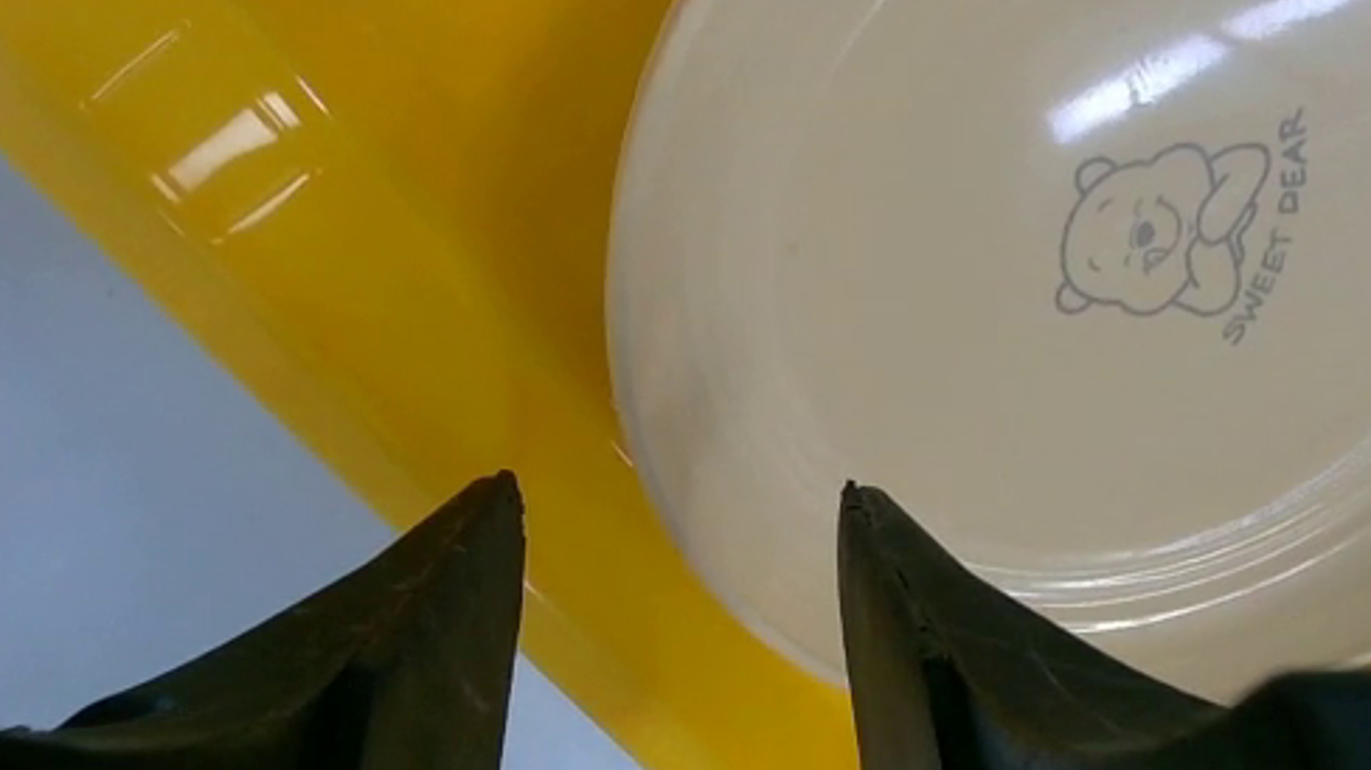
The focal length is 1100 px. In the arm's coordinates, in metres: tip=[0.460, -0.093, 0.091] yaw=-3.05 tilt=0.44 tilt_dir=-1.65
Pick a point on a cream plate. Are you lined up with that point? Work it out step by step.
Cream plate: at (1125, 178)
Spot straight below the gripper: (677, 380)
Error right in the picture ≈ 0.079 m
Error up in the picture ≈ 0.029 m
Picture right, in the arm's axes = (cos(yaw), sin(yaw)) = (cos(-3.05), sin(-3.05)) = (-0.996, -0.091)
Picture up, in the arm's axes = (-sin(yaw), cos(yaw)) = (0.091, -0.996)
Move = error right · picture right + error up · picture up = 0.079 · (-0.996, -0.091) + 0.029 · (0.091, -0.996) = (-0.076, -0.036) m
Target = tip + move = (0.460, -0.093) + (-0.076, -0.036) = (0.384, -0.129) m
Length of the move = √((-0.076)² + (-0.036)²) = 0.084 m
Lined up (within 0.02 m)? 0.084 ≥ 0.02, so no
